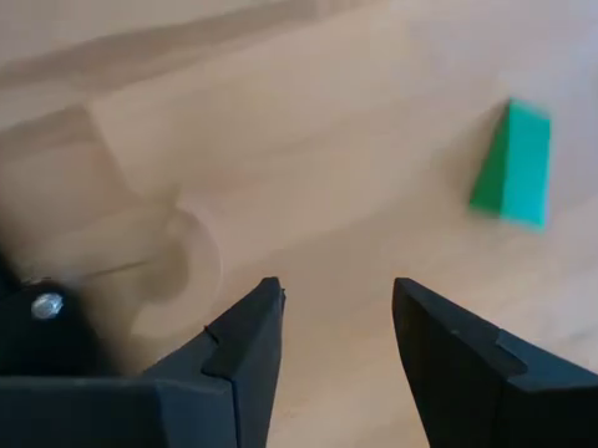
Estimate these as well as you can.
- From where this photo was taken, how far away is the spot at pixel (x=183, y=32), in millimetres? Number only.
= 165
- Along the viewing direction, how far away is the green wedge at (x=513, y=164), in millimetres? Number only.
= 211
- camera to the spot at pixel (x=243, y=265) distance pls
(Unit: millimetres) Number only.
= 201
- nearer the camera? the spot at pixel (x=532, y=253) or the tan arch block at (x=147, y=254)
= tan arch block at (x=147, y=254)
- Which one is closer up, the spot at pixel (x=44, y=334) or the spot at pixel (x=292, y=271)?
= spot at pixel (x=44, y=334)
